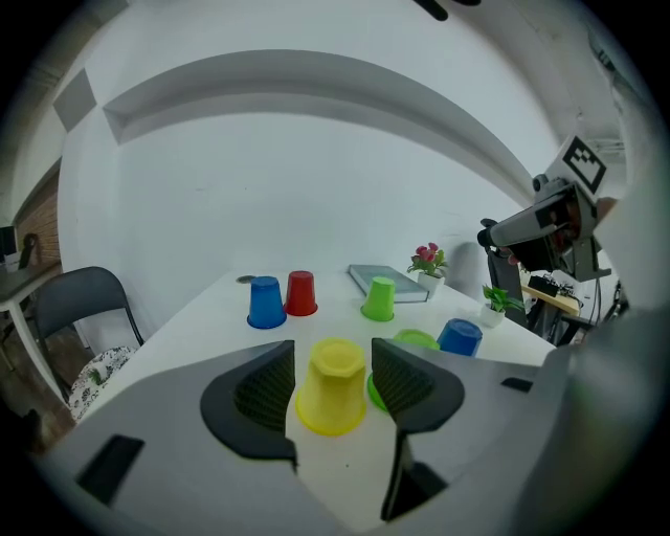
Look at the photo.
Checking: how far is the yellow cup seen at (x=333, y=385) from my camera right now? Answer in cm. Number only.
9.9
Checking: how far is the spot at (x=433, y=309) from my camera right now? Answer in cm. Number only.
35.8
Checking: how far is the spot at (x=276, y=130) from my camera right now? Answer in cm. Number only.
42.5
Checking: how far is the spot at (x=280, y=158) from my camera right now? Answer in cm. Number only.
45.6
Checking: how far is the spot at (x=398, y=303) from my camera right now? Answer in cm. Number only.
38.7
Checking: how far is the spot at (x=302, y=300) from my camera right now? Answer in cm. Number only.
29.9
